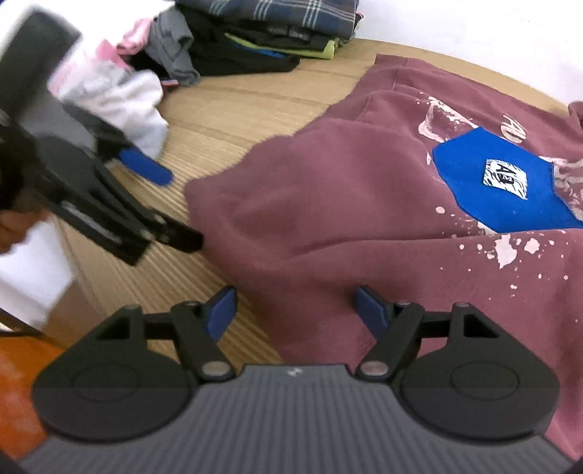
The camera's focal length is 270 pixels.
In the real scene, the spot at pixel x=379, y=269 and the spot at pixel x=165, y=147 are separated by 39.3 cm, point to point.
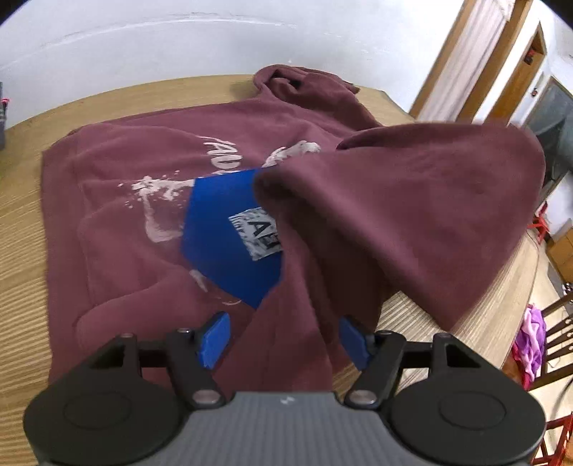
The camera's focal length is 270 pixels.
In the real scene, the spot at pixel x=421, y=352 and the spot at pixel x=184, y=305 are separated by 19.8 cm, point to point.
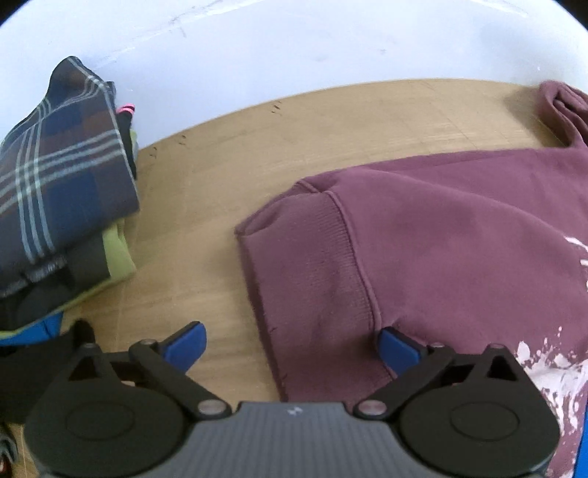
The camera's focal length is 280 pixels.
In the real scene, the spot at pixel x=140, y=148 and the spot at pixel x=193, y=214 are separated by 21.4 cm, point to point.
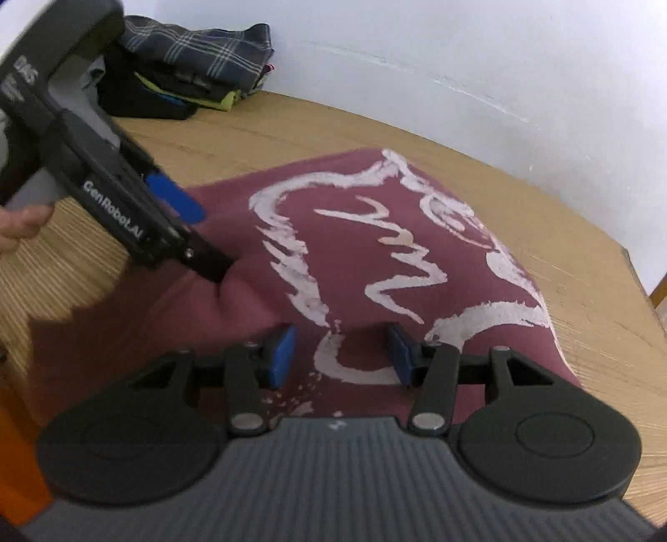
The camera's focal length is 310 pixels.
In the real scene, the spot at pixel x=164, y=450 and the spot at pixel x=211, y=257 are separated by 12.1 cm, point to point.
